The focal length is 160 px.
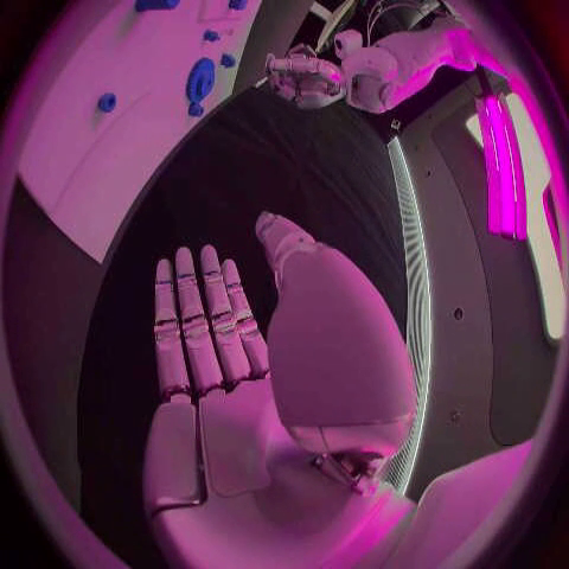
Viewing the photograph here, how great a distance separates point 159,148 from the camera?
0.549ft

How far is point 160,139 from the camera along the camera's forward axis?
15.8 cm

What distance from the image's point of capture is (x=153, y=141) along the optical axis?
147 mm
